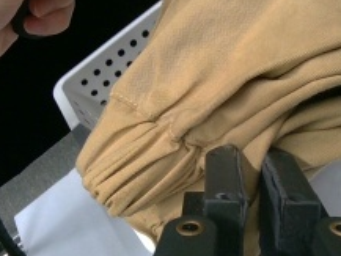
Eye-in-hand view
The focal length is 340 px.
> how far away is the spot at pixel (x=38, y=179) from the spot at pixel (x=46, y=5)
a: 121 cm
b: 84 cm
a
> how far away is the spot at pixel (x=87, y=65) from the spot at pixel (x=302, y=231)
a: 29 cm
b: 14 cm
a
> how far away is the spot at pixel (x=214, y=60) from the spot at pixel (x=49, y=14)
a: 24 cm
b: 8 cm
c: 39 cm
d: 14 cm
d
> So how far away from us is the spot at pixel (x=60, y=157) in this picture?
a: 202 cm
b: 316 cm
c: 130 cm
c
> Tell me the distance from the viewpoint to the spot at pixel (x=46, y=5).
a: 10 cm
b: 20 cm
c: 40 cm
b
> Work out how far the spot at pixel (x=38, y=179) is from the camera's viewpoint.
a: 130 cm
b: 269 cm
a
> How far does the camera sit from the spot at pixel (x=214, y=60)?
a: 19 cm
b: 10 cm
b
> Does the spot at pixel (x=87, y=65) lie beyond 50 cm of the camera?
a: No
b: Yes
a
